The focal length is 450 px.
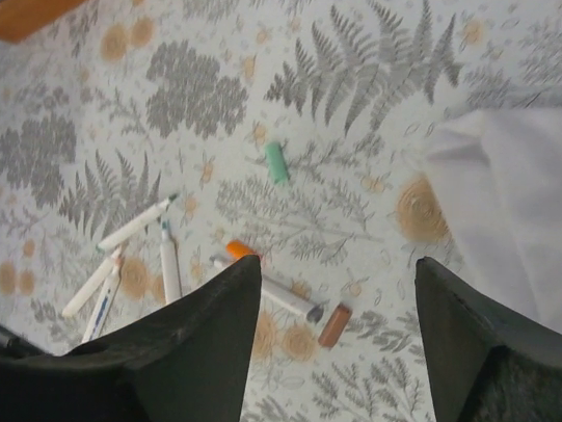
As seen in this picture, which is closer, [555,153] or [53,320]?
[555,153]

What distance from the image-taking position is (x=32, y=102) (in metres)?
0.554

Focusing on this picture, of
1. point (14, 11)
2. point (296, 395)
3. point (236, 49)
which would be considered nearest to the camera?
point (296, 395)

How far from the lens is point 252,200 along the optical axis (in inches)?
14.79

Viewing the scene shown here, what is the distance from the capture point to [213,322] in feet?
0.317

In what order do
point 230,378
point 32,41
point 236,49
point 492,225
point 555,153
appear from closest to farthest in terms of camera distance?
point 230,378 < point 555,153 < point 492,225 < point 236,49 < point 32,41

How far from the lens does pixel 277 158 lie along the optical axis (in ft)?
1.176

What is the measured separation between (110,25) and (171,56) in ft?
0.328

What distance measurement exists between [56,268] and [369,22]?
1.352 ft

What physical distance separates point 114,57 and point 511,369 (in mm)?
496

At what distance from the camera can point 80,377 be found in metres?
0.050

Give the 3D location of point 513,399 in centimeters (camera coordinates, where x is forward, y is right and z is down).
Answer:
(6.0, 3.3, 2.7)

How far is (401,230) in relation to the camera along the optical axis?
305 millimetres

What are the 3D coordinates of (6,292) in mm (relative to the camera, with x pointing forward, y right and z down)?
(568, -317, 95)

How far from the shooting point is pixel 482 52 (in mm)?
279

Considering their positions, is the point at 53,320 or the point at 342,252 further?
the point at 53,320

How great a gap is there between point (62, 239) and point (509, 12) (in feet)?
1.560

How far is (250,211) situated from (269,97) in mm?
95

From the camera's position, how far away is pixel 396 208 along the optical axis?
30.8 cm

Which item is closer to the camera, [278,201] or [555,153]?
[555,153]

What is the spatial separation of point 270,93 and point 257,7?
2.99 inches

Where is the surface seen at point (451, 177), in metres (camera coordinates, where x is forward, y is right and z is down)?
(0.271, 0.107, -0.021)

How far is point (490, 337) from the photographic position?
7.4 cm
